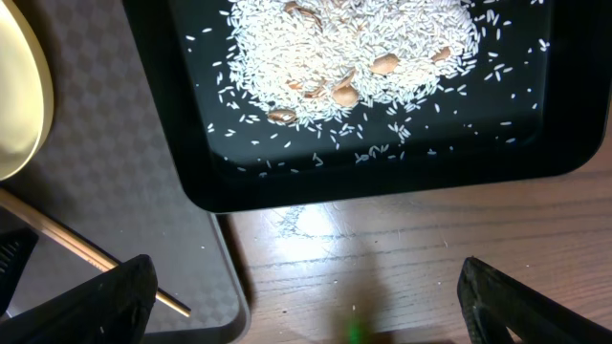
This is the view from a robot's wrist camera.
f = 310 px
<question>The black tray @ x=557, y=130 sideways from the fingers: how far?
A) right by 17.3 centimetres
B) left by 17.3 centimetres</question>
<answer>A</answer>
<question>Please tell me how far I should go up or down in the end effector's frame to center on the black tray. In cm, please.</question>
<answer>Up by 0.9 centimetres</answer>
